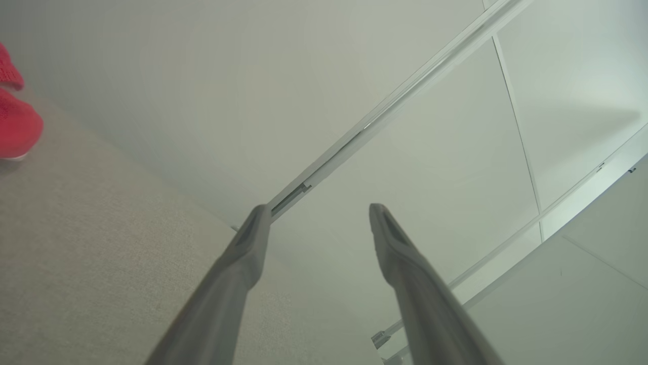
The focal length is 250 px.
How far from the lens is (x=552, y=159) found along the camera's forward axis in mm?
1110

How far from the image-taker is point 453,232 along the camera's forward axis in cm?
115.4

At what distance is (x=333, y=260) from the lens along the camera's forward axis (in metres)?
1.027

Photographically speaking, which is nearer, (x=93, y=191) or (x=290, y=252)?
(x=93, y=191)

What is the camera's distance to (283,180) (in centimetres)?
79.5

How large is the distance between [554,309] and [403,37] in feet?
4.115

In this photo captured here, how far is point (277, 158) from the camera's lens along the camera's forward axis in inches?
29.71

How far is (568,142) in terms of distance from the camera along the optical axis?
42.88 inches

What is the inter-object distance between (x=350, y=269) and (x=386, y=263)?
3.419 ft

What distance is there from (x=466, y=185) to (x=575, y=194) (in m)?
0.763

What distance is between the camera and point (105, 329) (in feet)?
0.628

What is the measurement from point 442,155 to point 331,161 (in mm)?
438

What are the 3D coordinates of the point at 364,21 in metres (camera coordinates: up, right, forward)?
(0.461, 0.107, 0.651)

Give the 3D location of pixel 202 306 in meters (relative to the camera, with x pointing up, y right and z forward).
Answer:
(-0.029, -0.031, 0.063)

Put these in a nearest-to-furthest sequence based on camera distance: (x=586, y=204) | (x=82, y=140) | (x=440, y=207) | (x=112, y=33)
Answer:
1. (x=82, y=140)
2. (x=112, y=33)
3. (x=440, y=207)
4. (x=586, y=204)

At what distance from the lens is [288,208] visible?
0.857 meters

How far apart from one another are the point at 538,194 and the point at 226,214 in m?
1.430

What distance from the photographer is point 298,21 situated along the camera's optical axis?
0.609 m

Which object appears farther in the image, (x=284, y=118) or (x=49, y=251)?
(x=284, y=118)

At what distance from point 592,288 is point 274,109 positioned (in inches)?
57.30

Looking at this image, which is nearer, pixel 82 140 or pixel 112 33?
pixel 82 140

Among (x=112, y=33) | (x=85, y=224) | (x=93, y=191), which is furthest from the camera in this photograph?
(x=112, y=33)

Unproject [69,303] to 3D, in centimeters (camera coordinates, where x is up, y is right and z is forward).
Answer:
(-8.6, -19.9, 18.2)
